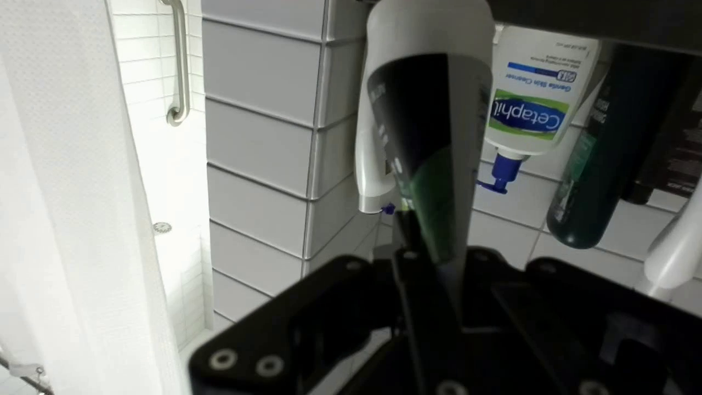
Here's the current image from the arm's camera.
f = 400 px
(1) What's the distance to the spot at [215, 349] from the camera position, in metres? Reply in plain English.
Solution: Seen from the camera, the spot at [215, 349] lies at a depth of 0.087 m.
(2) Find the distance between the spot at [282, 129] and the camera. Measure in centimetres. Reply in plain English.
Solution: The spot at [282, 129] appears at a camera distance of 38.2 cm.
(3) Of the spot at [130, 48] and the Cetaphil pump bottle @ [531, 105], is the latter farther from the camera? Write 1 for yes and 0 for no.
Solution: 0
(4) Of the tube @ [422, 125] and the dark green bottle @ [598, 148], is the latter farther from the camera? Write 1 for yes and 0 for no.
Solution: 1
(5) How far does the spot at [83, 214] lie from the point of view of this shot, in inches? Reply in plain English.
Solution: The range from the camera to the spot at [83, 214] is 24.0 in.
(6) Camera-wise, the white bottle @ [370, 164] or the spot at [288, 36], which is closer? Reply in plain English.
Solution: Comparing the white bottle @ [370, 164] with the spot at [288, 36], the nearer to the camera is the spot at [288, 36].
